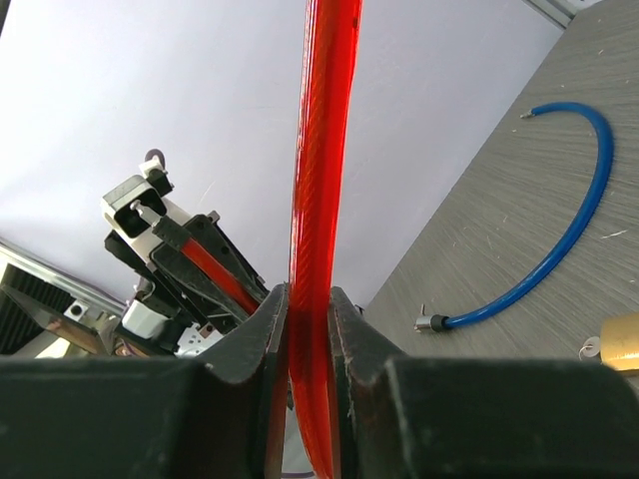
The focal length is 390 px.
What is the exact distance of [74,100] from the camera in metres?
0.82

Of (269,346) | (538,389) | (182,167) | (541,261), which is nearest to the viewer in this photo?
(538,389)

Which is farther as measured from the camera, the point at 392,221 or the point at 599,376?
the point at 392,221

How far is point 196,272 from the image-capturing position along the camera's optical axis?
33.1cm

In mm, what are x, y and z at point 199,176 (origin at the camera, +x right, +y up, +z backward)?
(-253, 150, -864)

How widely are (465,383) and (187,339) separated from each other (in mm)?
700

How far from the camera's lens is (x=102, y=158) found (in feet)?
2.81

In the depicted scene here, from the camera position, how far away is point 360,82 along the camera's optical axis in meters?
0.79

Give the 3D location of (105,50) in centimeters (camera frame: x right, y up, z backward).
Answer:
(-42.2, 39.1, -78.4)

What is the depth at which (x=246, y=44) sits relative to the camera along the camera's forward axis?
0.78 m

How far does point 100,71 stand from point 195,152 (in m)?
0.24

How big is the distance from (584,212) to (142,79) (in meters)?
0.81

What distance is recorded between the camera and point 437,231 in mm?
751

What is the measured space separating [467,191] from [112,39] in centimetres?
75.7

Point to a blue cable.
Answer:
(570,239)

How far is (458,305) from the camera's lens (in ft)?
1.83

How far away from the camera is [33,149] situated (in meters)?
0.85

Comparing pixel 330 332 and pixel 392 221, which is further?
pixel 392 221
